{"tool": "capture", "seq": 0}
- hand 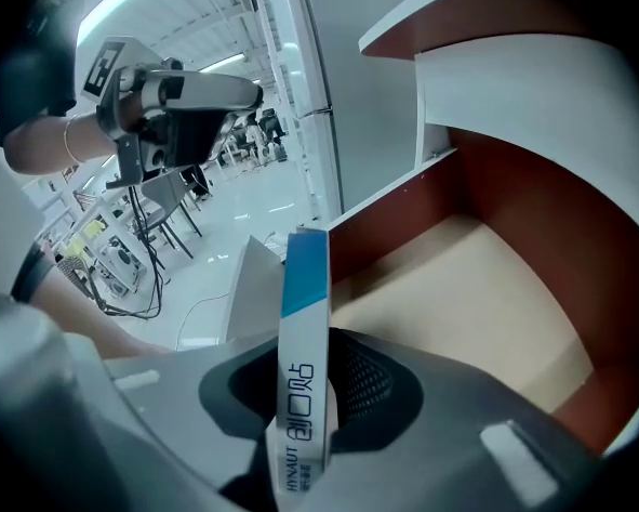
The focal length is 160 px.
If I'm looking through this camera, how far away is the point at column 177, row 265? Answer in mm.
1110
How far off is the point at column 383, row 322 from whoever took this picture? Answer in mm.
193
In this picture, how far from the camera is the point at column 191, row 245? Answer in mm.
1295
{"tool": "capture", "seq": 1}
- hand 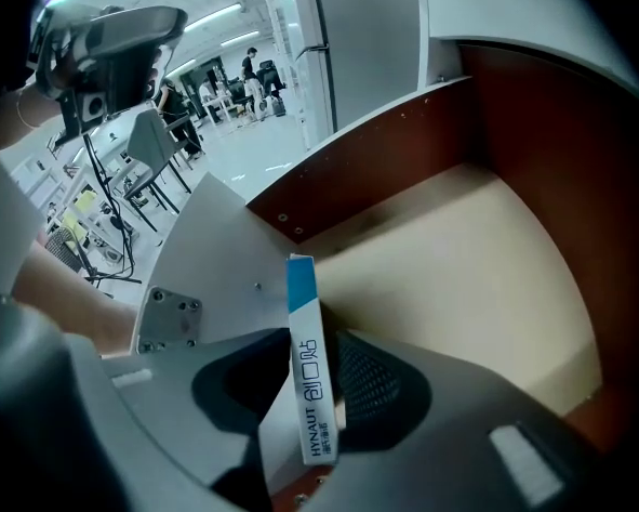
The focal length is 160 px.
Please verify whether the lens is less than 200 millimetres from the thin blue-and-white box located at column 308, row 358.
yes
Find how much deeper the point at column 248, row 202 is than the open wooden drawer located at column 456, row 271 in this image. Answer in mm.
52
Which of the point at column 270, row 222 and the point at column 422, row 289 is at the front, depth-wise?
point at column 422, row 289
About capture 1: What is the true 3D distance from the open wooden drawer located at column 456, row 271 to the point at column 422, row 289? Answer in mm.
35
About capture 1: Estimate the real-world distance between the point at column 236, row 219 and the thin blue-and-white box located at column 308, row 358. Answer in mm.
145
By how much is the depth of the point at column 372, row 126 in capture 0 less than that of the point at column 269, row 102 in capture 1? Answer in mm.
1906
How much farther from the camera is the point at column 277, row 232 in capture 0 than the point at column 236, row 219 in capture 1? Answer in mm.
1064
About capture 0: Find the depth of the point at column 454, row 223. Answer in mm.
194
